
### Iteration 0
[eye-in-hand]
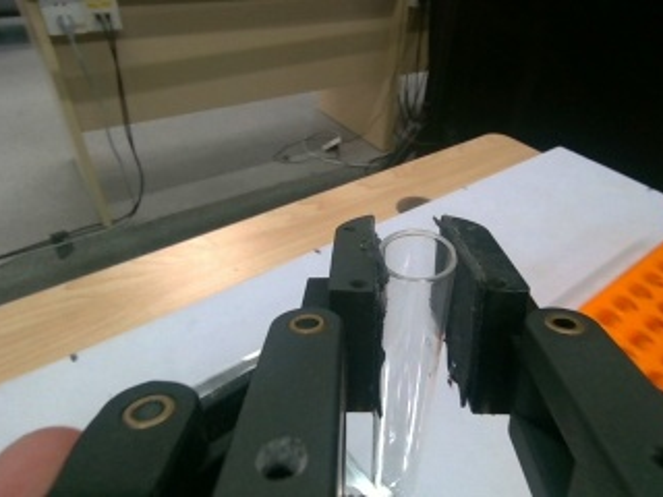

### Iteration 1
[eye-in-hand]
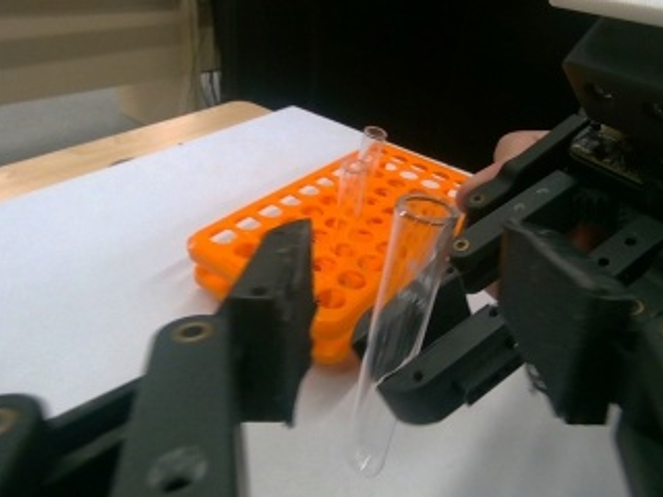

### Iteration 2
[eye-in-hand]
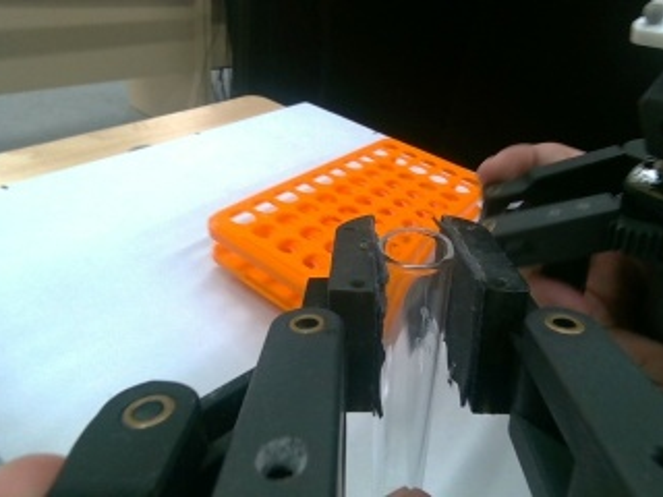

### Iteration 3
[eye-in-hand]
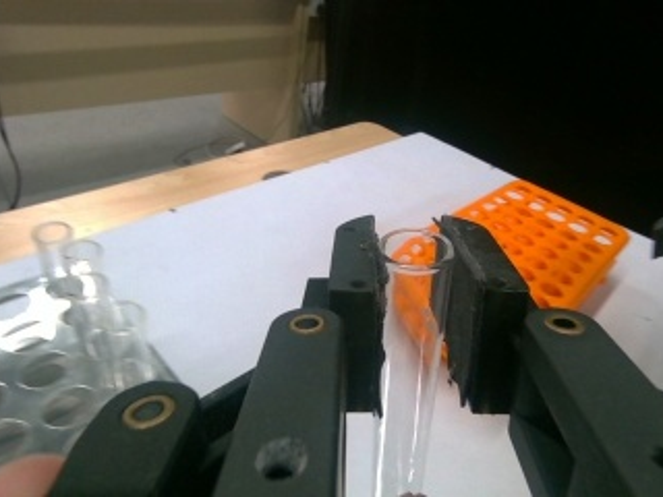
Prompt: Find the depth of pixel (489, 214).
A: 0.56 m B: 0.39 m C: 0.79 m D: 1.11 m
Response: B: 0.39 m

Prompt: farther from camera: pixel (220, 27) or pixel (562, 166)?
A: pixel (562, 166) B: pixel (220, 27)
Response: B: pixel (220, 27)

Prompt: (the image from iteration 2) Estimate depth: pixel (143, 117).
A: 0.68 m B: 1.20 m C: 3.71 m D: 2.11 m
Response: D: 2.11 m

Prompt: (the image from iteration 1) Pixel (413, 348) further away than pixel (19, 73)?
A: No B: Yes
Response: A: No

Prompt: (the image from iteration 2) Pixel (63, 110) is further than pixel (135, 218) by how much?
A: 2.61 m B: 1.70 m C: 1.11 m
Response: B: 1.70 m

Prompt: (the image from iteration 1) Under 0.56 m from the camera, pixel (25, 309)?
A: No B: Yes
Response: B: Yes

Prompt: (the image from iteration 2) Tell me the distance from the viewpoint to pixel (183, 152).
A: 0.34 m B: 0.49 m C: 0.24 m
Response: B: 0.49 m

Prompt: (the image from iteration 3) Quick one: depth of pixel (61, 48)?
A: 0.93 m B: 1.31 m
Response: B: 1.31 m

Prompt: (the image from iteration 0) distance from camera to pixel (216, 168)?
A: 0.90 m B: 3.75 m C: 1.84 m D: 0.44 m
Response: C: 1.84 m

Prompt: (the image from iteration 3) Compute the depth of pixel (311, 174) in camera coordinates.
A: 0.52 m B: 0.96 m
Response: A: 0.52 m

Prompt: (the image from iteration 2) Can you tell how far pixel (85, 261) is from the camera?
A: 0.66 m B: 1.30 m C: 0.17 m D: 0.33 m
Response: D: 0.33 m

